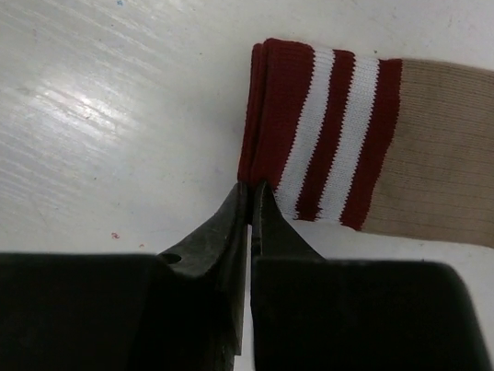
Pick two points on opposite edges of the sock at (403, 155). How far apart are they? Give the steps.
Real span ≈ 7.8 cm
Edge pixels: (388, 233), (423, 60)
Span in the image = √((423 − 388)² + (233 − 60)²) = 177 px
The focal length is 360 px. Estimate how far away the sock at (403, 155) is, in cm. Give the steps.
Depth = focal length × real span / span in the image = 360 × 7.8 / 177 = 15.9 cm
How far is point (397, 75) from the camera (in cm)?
14.8
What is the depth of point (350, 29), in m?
0.143
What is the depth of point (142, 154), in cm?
14.3
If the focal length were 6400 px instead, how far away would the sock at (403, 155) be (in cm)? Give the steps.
Depth = focal length × real span / span in the image = 6400 × 7.8 / 177 = 282.0 cm
